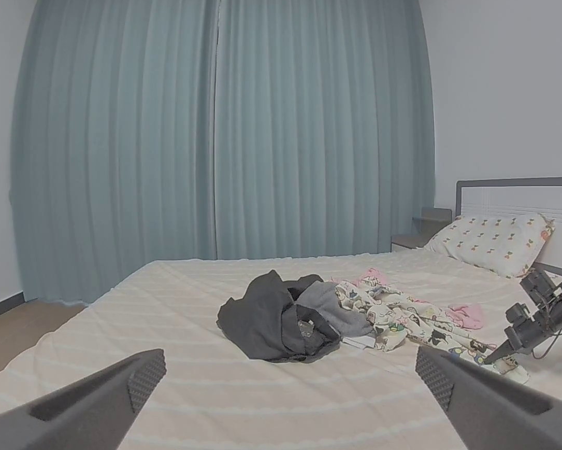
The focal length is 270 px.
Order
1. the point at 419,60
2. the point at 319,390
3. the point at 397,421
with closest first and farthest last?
1. the point at 397,421
2. the point at 319,390
3. the point at 419,60

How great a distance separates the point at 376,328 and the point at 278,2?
2160 mm

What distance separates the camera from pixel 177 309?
813mm

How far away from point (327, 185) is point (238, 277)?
3.174 feet

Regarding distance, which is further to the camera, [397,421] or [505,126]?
[505,126]

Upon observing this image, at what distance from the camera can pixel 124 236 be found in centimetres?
169.5

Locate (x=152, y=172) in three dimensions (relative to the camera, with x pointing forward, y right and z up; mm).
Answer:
(1667, -853, 345)

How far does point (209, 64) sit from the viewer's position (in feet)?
5.321

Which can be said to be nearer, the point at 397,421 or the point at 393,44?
the point at 397,421

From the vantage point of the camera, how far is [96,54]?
4.944 ft

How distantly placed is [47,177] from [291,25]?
2.091 meters

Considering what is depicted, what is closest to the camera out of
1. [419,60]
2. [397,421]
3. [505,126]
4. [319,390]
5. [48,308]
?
[397,421]

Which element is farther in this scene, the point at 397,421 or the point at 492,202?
the point at 492,202

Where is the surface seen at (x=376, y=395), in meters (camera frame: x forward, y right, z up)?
(0.417, 0.169, -0.306)

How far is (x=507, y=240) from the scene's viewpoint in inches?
40.38

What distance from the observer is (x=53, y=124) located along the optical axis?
5.028 ft

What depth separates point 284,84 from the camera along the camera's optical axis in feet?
5.578

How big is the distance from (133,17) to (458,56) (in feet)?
7.718

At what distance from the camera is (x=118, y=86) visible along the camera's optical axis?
5.132ft

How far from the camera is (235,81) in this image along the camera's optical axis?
165.9 centimetres

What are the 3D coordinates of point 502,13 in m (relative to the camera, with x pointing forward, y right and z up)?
(0.998, 1.284, 1.229)

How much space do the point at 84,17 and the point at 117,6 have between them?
0.931 feet

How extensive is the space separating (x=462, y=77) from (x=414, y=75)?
42.3 centimetres
